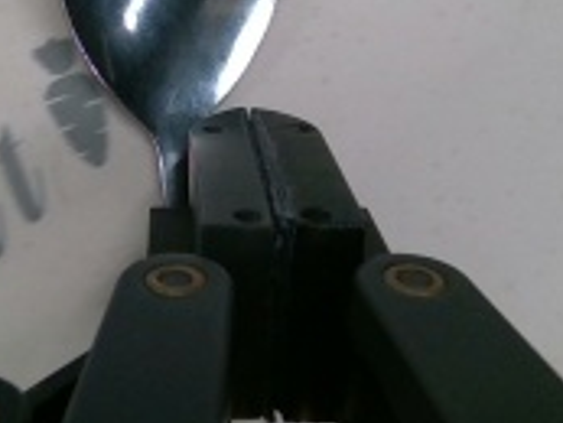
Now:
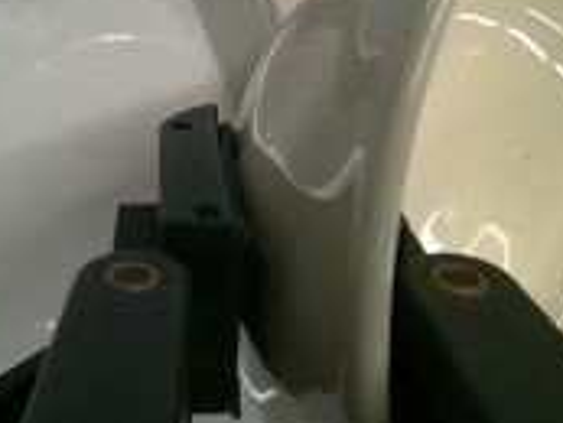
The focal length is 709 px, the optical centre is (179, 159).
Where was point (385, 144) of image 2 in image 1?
moved
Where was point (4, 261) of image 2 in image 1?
out of view
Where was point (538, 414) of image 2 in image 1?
on the gripper
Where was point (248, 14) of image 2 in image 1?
out of view
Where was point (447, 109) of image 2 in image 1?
out of view
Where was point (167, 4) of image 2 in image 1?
out of view
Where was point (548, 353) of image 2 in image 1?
on the gripper
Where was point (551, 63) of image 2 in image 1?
out of view
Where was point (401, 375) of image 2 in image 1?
on the gripper
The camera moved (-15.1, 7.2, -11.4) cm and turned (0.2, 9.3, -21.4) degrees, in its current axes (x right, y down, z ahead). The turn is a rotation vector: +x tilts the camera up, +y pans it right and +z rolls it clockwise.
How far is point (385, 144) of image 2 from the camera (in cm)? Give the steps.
Same point in image 1: it moved, so can't triangulate
Estimated depth ~ 6.2 cm
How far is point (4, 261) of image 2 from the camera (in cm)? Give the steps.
Same point in image 1: out of view, so can't triangulate
Estimated depth ~ 15.4 cm
